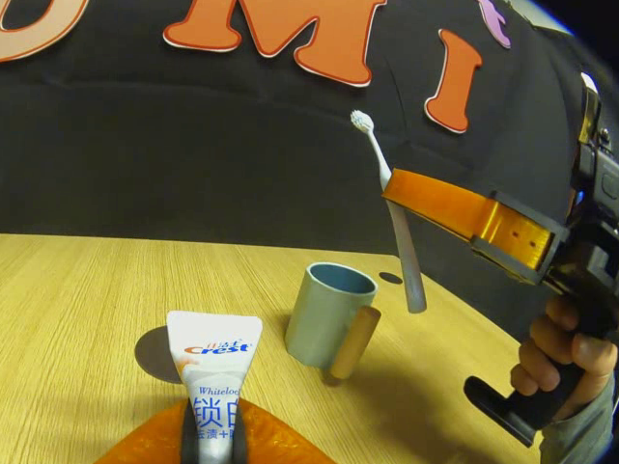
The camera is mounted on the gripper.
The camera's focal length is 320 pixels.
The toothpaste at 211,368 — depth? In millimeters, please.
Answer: 111 mm
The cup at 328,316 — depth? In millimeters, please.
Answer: 291 mm
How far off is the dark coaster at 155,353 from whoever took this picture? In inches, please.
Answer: 9.7 in
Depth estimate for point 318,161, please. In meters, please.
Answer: 0.583 m
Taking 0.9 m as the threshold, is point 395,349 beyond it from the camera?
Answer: No
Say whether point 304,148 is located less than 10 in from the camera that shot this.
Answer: No
